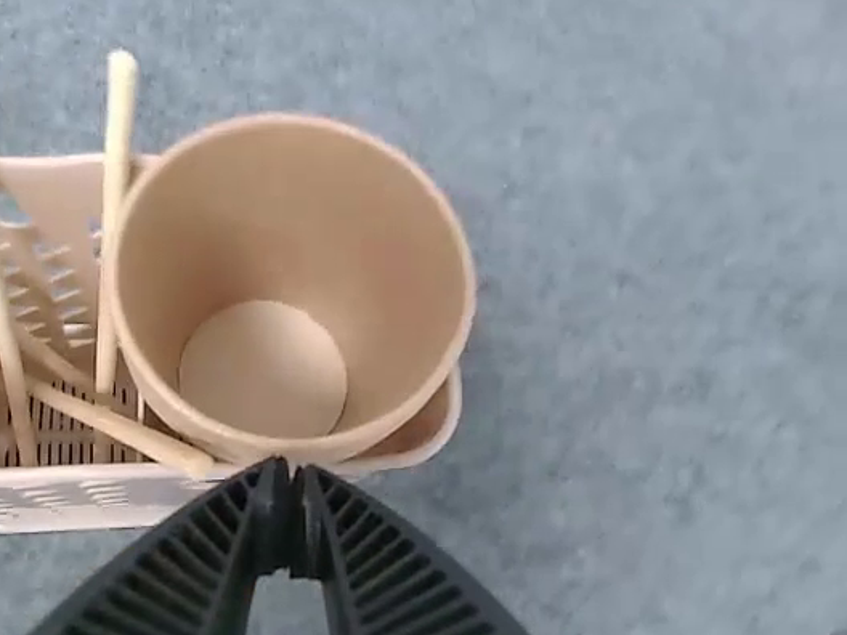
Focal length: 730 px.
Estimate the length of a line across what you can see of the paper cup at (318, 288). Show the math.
True size ≈ 7.6 cm
Edges: (106, 288), (474, 288)
Apparent size = 474 − 106 = 368 px
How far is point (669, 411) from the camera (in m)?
0.367
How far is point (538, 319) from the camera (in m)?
0.367
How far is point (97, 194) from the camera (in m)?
0.178
